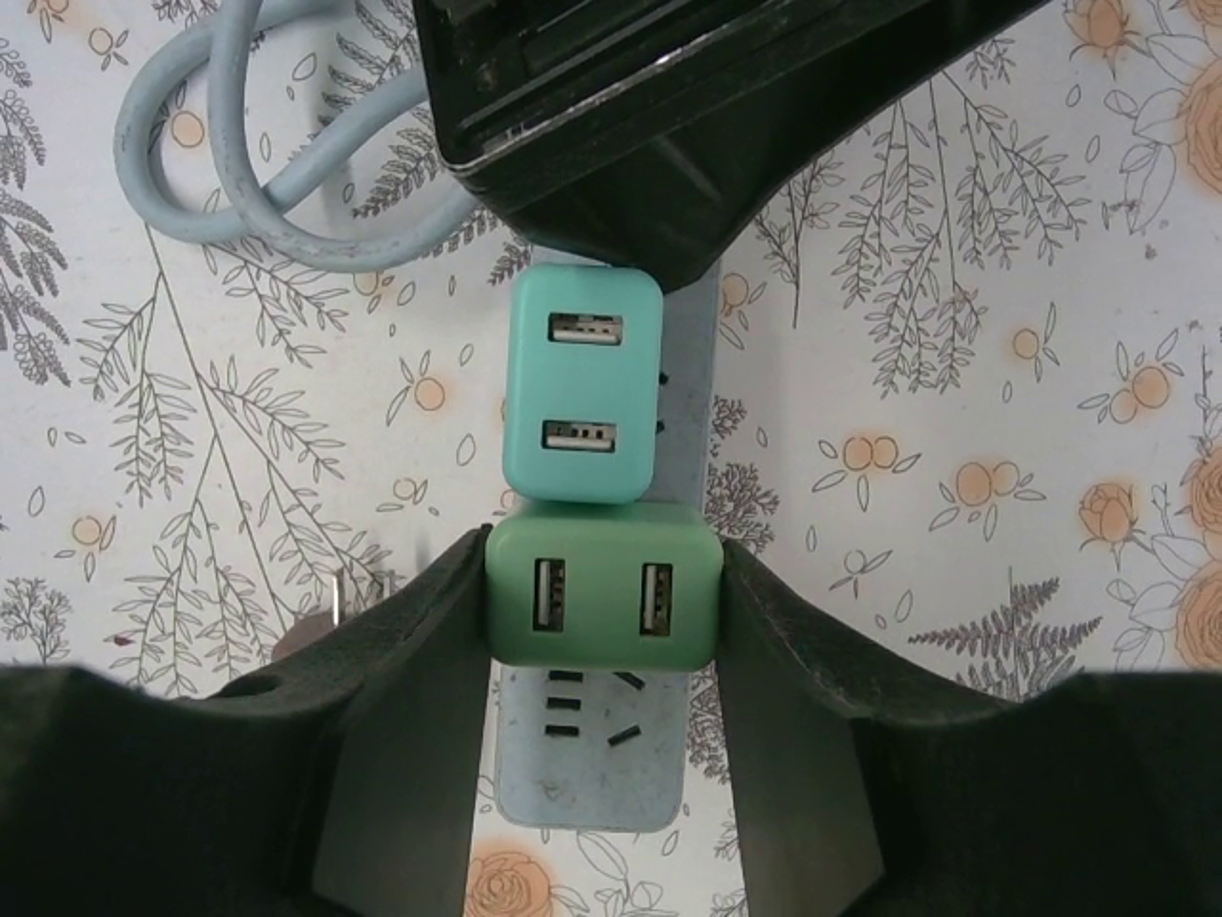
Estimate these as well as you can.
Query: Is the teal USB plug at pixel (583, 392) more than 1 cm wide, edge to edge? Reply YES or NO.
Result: YES
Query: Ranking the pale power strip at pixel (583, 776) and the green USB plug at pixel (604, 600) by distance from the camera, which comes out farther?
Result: the pale power strip
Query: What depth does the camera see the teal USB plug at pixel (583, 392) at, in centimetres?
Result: approximately 12.3 cm
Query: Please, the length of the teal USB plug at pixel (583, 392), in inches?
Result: approximately 1.5 in
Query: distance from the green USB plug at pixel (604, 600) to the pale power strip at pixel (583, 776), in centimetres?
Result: approximately 6.7 cm
